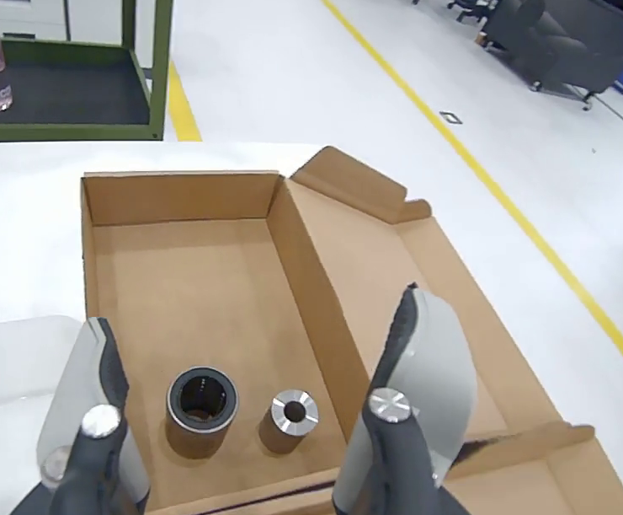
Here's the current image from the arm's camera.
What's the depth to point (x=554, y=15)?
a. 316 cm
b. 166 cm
a.
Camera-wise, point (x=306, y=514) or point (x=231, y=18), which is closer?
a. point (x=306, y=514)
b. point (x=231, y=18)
a.
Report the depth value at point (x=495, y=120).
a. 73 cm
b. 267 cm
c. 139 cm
b.
